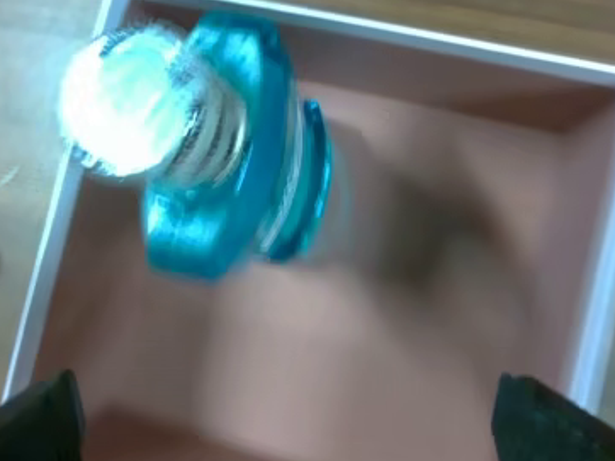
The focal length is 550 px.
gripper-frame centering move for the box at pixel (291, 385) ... left: 0.6 cm; down: 12.7 cm
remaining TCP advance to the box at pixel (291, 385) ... 13.7 cm
